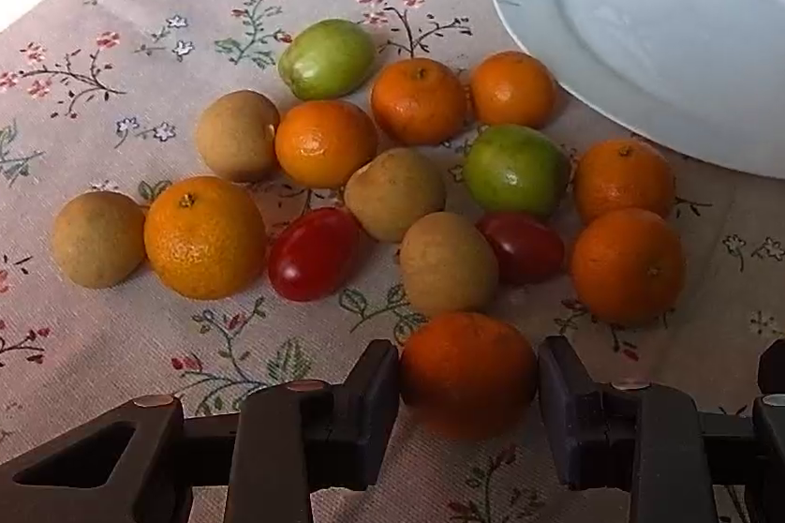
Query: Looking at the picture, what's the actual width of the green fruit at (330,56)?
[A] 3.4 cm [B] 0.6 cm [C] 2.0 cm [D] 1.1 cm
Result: A
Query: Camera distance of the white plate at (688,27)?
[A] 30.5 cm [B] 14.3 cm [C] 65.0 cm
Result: A
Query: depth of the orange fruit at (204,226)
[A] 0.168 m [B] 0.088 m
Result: A
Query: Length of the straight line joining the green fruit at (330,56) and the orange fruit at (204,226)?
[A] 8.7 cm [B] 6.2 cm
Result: A
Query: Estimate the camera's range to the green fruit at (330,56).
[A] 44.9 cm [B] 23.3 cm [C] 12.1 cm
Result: B
